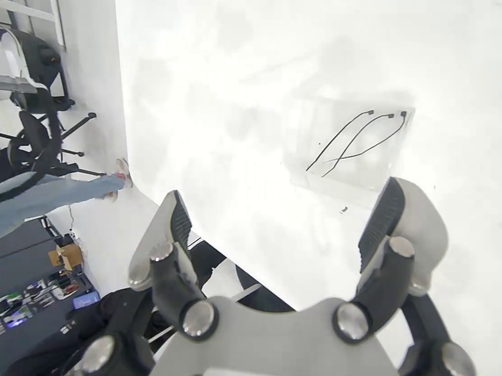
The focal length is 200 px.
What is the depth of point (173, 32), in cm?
29.8
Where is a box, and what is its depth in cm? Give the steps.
Pixel: (71, 256)
Edges: (64, 246), (68, 269)
Size in the image = sqrt((68 - 64)**2 + (269 - 246)**2) = 23 px
True size ~ 37.3 cm
Distance = focal length * true size / size in the image = 200 * 37.3 / 23 = 324.3 cm
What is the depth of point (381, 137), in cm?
19.9
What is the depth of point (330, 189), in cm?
24.1
